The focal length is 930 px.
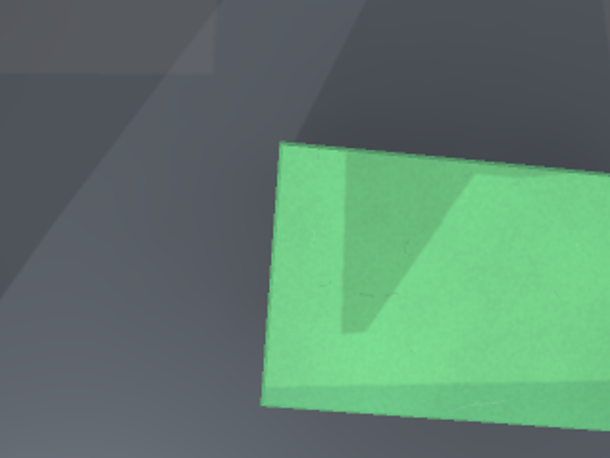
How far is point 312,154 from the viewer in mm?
137

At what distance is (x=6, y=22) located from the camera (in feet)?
0.571

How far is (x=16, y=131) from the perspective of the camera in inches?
6.91

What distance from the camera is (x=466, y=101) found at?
172mm

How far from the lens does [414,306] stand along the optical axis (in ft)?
0.454

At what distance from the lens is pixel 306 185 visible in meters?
0.138

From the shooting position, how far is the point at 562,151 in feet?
0.563

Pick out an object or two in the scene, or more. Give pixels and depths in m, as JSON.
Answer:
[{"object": "block", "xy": [474, 289], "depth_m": 0.138}]

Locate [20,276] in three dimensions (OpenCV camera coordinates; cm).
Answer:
(-5.2, 0.9, 17.8)

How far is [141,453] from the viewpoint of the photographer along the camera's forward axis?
18.0 cm
